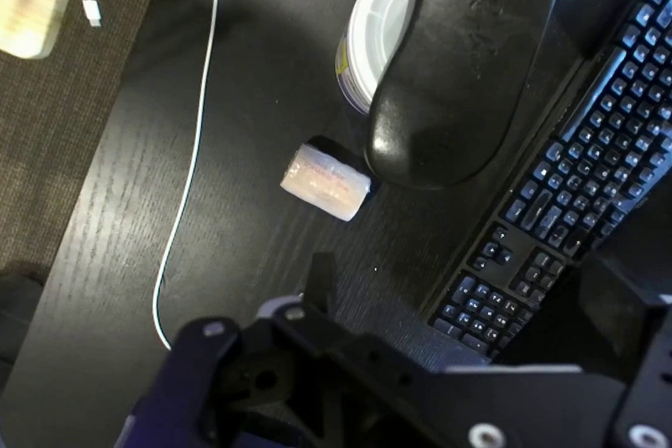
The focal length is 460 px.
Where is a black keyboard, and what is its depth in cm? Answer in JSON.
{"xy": [671, 69], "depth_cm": 46.2}
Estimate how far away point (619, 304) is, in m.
0.137
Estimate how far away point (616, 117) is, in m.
0.465
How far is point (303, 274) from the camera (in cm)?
50.3
